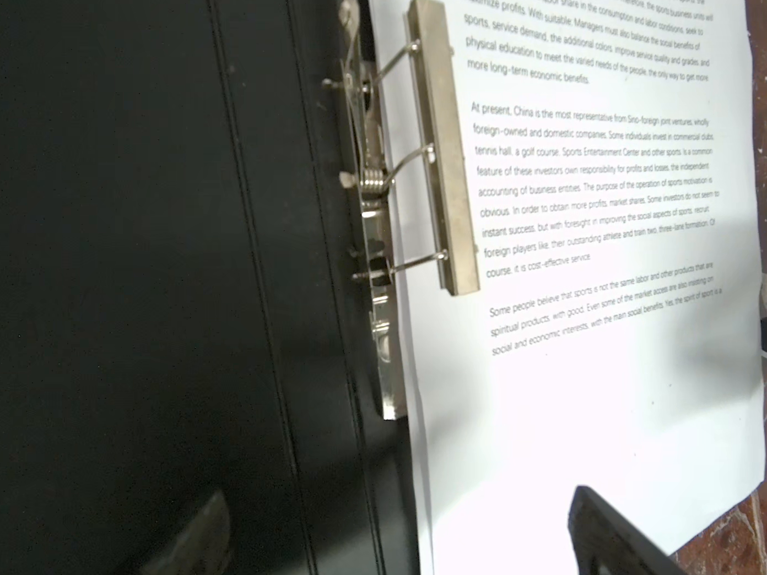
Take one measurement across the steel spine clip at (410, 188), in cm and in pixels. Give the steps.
Real span ≈ 3.1 cm
Edge pixels: (356, 195), (466, 182)
Span in pixels = √((466 − 356)² + (195 − 182)²) = 111 px
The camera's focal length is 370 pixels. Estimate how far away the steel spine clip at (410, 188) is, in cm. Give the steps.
Depth = focal length × real span / span in pixels = 370 × 3.1 / 111 = 10.3 cm
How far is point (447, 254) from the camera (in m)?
0.099
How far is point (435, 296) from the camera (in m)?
0.117
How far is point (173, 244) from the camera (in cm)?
8.8
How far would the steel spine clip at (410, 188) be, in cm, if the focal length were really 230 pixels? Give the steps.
Depth = focal length × real span / span in pixels = 230 × 3.1 / 111 = 6.4 cm
